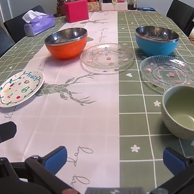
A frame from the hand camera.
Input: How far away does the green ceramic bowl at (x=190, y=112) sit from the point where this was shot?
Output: 234 millimetres
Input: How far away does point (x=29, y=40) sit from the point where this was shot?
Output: 666 millimetres
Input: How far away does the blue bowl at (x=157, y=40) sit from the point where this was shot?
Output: 345 millimetres
